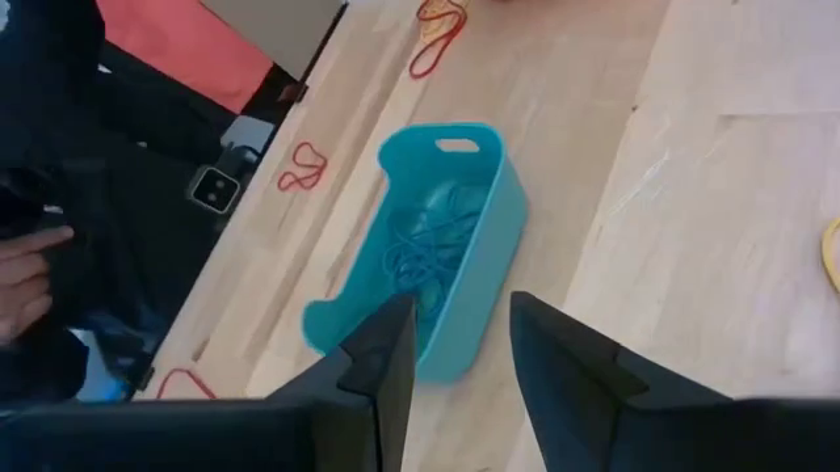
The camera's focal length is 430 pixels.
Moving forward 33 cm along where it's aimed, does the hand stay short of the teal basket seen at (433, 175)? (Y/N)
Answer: N
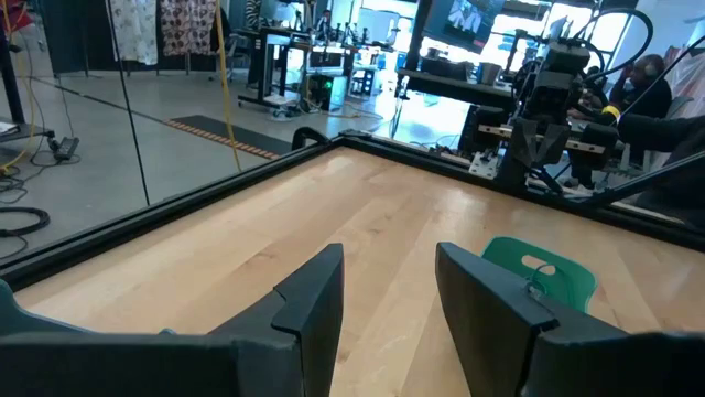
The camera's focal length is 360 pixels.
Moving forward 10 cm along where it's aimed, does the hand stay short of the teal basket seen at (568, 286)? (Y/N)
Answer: Y
